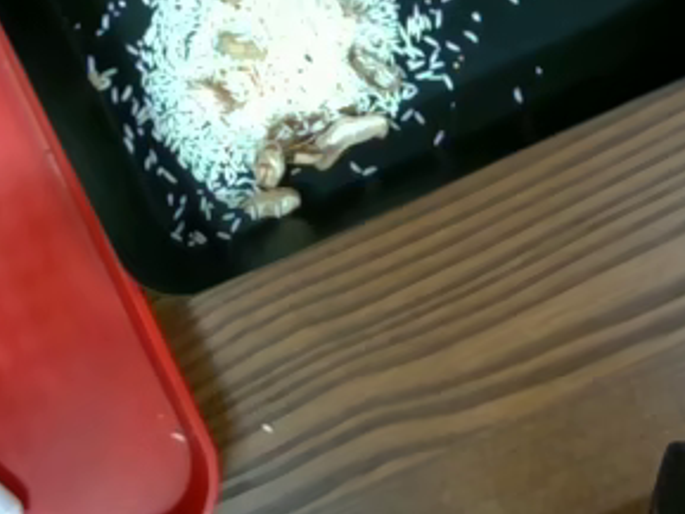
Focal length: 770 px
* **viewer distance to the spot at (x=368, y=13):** 30.0cm
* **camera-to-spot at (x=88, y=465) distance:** 35.7cm
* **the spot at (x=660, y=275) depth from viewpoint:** 32.9cm
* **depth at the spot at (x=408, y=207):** 32.5cm
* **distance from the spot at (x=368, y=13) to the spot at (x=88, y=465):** 23.9cm
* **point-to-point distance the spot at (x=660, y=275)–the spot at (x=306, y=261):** 14.6cm
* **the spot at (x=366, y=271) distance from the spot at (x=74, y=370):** 14.0cm
